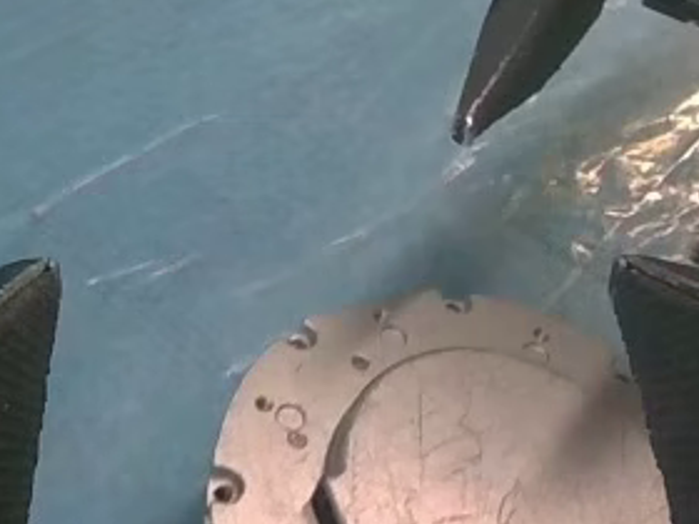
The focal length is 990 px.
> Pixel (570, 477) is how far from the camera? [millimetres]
Around 173 mm.
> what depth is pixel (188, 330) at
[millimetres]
The depth is 235 mm.
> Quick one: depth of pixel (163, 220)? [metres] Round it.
Looks like 0.26 m.
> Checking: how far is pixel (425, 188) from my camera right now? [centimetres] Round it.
It's roughly 28 cm from the lens.
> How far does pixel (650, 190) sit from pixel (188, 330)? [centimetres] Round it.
I get 15 cm.
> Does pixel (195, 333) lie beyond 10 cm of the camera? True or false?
True
